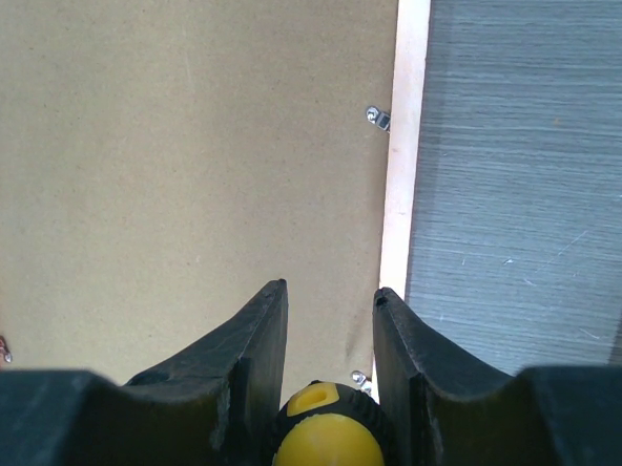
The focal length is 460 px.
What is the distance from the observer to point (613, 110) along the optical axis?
0.227 m

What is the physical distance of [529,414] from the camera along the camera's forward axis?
3.6 cm

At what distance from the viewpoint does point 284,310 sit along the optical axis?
0.462 ft

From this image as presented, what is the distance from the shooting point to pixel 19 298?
0.361 m

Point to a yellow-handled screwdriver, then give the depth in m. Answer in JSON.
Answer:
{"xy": [330, 450], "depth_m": 0.083}

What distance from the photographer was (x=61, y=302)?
0.349 m

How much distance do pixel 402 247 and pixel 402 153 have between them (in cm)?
5.5

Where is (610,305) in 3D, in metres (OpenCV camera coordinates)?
(0.175, 0.042, 0.251)

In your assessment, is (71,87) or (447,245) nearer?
(447,245)

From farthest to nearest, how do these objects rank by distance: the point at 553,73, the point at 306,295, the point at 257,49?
the point at 306,295 > the point at 257,49 > the point at 553,73

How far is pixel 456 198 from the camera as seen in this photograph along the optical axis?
25.9cm

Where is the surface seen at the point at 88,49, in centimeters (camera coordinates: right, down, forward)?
(-13.6, -11.3, 28.8)

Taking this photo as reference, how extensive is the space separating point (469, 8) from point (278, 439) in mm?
231

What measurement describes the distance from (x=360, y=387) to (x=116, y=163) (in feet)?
0.715

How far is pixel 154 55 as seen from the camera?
277 millimetres

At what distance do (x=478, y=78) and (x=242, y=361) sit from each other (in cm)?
21.5

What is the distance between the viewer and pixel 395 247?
0.266m

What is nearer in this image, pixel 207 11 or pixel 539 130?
pixel 539 130
